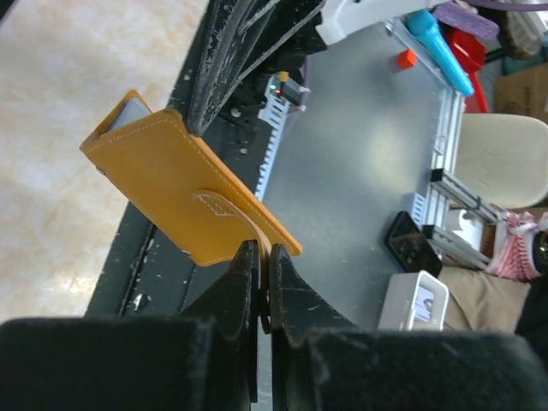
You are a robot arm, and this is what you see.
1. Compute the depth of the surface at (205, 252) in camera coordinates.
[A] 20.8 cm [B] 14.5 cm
A
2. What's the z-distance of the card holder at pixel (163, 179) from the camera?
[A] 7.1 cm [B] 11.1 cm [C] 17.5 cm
C
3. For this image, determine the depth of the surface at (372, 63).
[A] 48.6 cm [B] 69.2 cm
B
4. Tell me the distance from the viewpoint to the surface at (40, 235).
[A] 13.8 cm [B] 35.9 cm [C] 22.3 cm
B
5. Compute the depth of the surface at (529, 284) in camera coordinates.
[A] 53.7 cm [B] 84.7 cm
B
